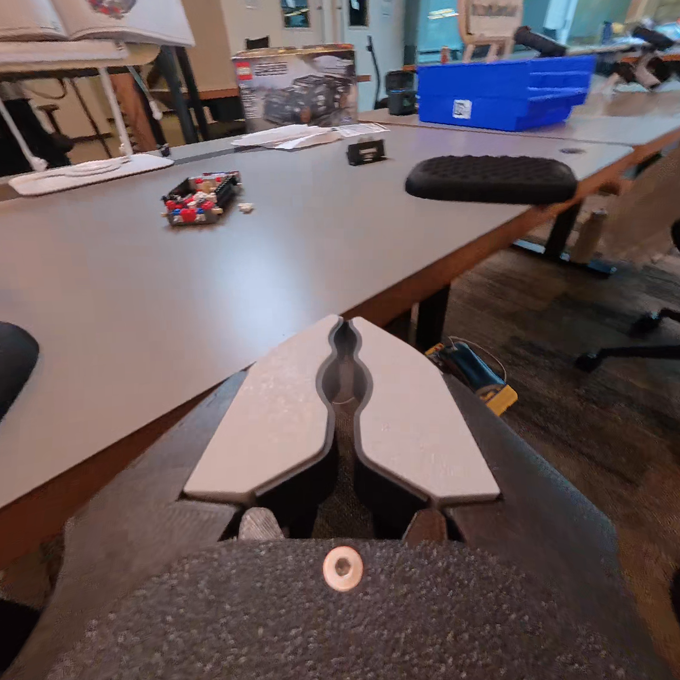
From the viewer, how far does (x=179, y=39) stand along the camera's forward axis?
531mm

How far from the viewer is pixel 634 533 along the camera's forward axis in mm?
707

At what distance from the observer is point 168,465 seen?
0.068 meters

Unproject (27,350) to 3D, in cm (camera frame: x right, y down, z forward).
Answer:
(-18.1, 0.7, 19.5)

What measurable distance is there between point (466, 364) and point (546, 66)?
736mm

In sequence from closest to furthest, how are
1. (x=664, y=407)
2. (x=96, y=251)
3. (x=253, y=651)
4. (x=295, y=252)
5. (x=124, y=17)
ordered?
(x=253, y=651), (x=295, y=252), (x=96, y=251), (x=124, y=17), (x=664, y=407)

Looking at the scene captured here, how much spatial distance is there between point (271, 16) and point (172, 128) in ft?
7.863

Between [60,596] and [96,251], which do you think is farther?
[96,251]

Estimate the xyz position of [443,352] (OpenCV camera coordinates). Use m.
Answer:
(0.343, 0.045, 1.070)

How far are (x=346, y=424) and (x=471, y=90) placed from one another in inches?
34.16

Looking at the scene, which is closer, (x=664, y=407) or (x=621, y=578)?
(x=621, y=578)

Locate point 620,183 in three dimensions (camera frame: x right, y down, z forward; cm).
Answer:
(122.8, -68.4, 140.2)

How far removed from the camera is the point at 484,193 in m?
0.344

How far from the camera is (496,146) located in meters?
0.546

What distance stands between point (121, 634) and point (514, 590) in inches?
2.11

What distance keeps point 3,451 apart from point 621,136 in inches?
32.85

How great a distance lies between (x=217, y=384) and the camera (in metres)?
0.174

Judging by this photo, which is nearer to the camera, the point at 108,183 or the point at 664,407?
the point at 108,183

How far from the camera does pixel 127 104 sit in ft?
6.851

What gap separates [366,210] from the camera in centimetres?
35.3

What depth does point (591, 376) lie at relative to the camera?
3.474 ft

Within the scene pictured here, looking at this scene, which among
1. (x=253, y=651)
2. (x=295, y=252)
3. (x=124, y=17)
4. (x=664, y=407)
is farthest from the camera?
(x=664, y=407)

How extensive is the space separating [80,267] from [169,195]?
12.0 cm
